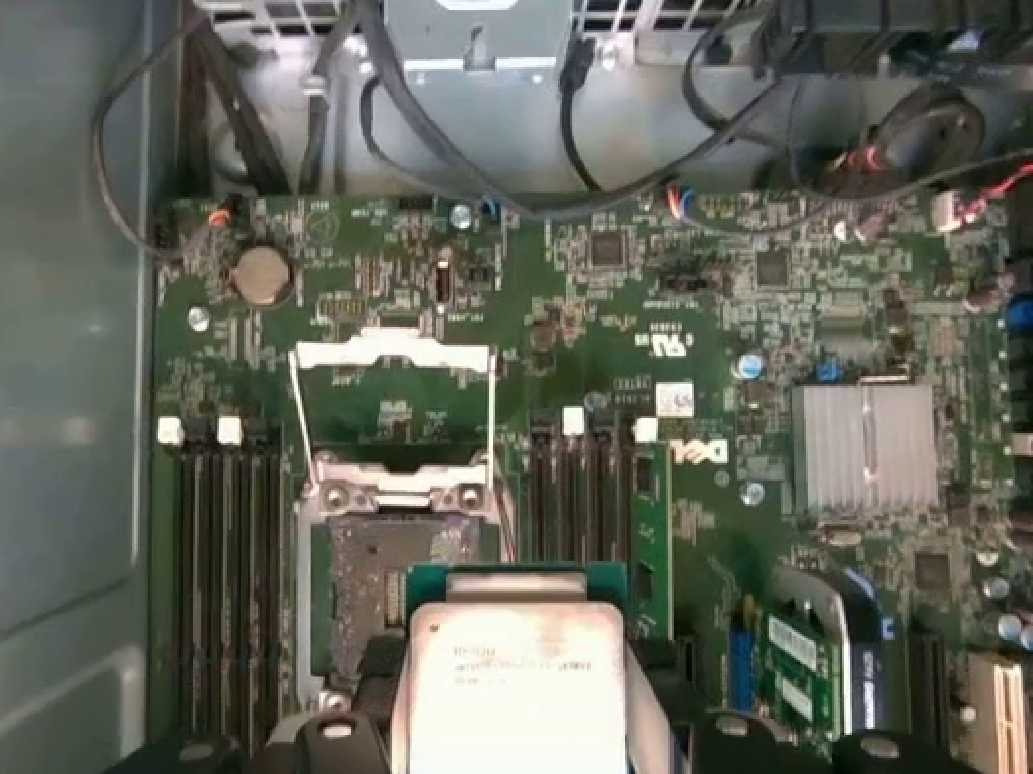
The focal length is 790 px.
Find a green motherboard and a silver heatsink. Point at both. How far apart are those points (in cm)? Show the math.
Green motherboard: at (688, 375), depth ≈ 27.4 cm
Silver heatsink: at (864, 436), depth ≈ 26.1 cm
Gap across the image ≈ 5.9 cm
Depth gap = 27.4 - 26.1 = 1.3 cm
Total distance = √(gap across the image² + depth gap²) = √(5.9² + 1.3²) = 6.0 cm
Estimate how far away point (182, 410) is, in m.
0.278
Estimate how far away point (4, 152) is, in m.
0.199
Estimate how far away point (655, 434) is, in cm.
25.2
